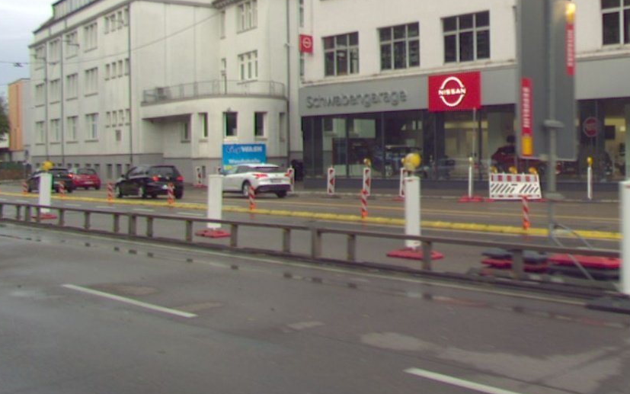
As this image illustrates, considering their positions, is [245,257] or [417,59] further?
[417,59]

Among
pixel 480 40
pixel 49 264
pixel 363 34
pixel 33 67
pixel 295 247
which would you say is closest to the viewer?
pixel 49 264

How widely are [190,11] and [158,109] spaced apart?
8.70m

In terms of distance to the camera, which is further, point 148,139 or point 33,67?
point 33,67

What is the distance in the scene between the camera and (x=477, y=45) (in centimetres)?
3821

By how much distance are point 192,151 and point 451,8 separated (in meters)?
23.5

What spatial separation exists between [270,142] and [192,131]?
17.6 feet

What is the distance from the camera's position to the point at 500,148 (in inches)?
1515

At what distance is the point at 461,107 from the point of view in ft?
112

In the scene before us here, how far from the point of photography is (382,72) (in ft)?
127

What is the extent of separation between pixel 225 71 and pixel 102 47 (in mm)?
11339

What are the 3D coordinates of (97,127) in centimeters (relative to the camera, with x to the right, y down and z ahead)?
(-1800, -580, 6757)

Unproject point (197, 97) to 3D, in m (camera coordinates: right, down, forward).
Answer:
(-7.60, -6.45, 51.95)

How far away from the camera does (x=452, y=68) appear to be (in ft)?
114

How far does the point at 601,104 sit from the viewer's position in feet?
96.7

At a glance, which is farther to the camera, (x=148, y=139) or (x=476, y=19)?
(x=148, y=139)

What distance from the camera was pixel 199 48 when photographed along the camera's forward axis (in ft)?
199

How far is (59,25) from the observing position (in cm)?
7745

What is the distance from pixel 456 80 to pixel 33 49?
61.8 m

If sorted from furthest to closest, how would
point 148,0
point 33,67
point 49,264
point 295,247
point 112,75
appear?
point 33,67, point 112,75, point 148,0, point 295,247, point 49,264

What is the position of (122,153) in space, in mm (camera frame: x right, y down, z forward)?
(-14560, -3330, 61776)

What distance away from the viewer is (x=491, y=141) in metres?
38.8

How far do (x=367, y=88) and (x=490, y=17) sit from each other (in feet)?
26.8
